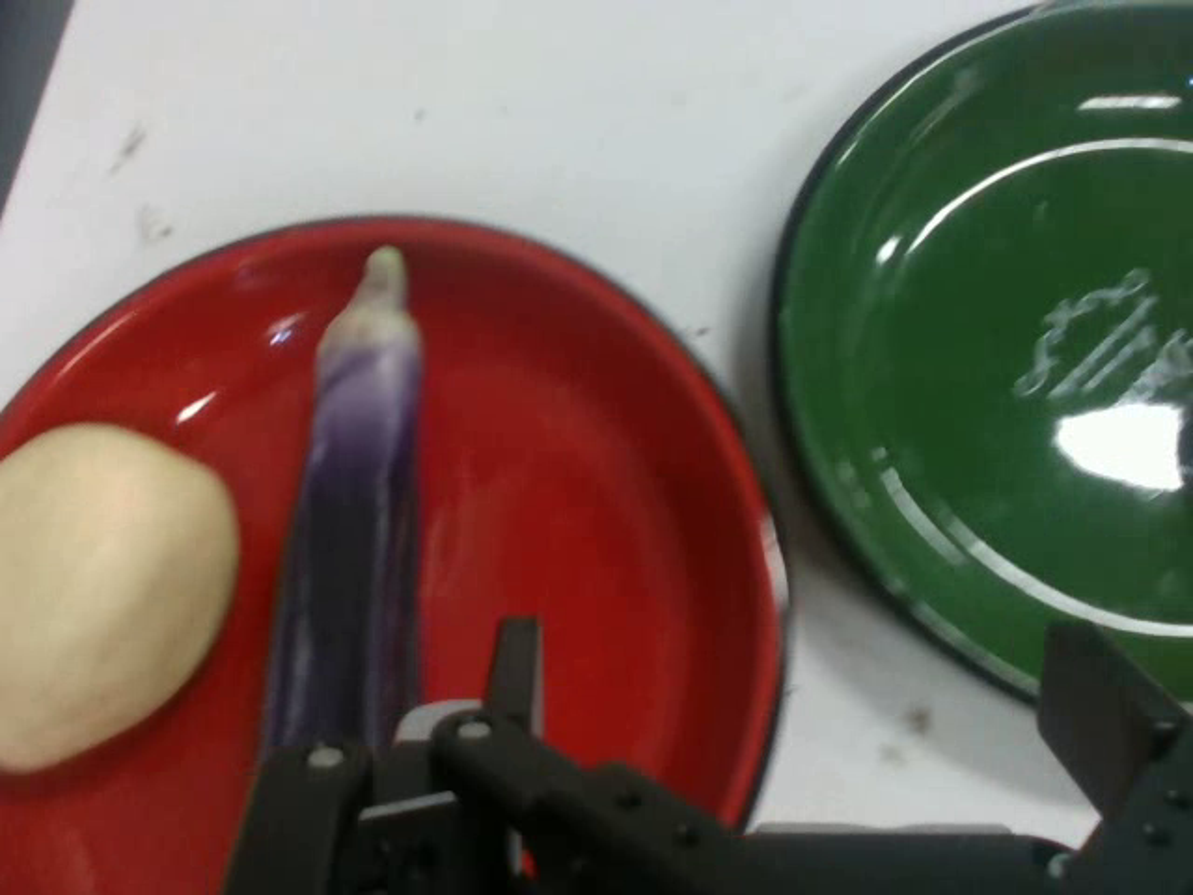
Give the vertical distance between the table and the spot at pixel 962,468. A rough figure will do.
roughly 0.00 meters
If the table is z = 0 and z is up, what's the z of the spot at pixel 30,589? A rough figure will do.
roughly 0.06 meters
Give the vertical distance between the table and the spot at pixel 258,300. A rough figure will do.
roughly 0.02 meters
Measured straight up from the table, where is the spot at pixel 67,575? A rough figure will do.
roughly 0.06 meters
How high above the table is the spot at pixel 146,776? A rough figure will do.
roughly 0.00 meters
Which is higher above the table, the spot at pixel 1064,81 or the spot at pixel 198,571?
the spot at pixel 198,571
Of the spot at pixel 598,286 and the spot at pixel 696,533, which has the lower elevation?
the spot at pixel 696,533
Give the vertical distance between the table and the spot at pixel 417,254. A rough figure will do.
roughly 0.03 meters
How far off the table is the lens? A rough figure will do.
roughly 0.32 meters
